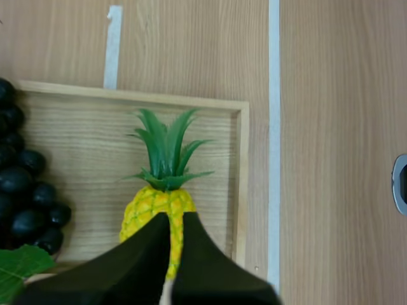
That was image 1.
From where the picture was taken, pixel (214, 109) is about 22.7 centimetres away.
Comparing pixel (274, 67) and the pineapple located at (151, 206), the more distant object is pixel (274, 67).
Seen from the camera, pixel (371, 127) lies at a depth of 26.9 centimetres.
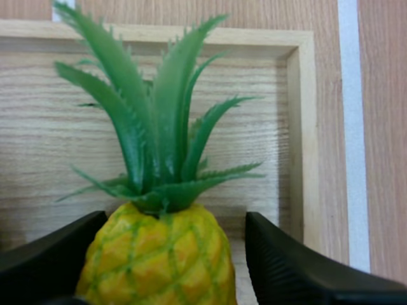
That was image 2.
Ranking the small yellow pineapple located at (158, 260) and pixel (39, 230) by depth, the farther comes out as pixel (39, 230).
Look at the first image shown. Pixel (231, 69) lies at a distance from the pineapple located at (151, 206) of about 16.1 centimetres.
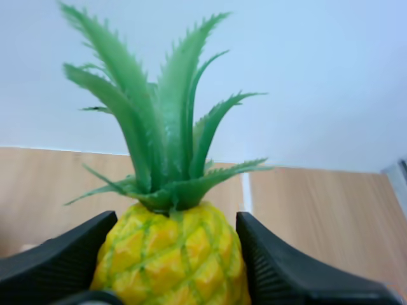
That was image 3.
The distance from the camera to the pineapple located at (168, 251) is 7.9 centimetres.
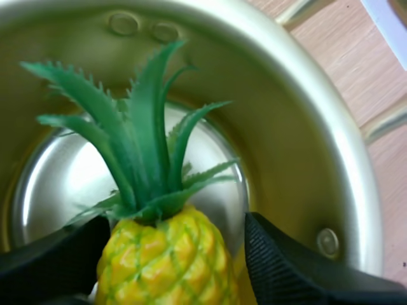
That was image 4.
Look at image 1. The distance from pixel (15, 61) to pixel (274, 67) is 25.0 centimetres.
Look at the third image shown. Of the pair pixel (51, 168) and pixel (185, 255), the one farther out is pixel (51, 168).
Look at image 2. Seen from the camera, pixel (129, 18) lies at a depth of 13.8 centimetres.
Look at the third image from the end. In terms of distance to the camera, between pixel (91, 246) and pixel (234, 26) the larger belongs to pixel (234, 26).
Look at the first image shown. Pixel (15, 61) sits 22.4 centimetres from the camera.
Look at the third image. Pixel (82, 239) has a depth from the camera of 9.0 centimetres.
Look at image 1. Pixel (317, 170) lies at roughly 25.6 centimetres from the camera.
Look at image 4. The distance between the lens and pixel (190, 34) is 8.7 centimetres.
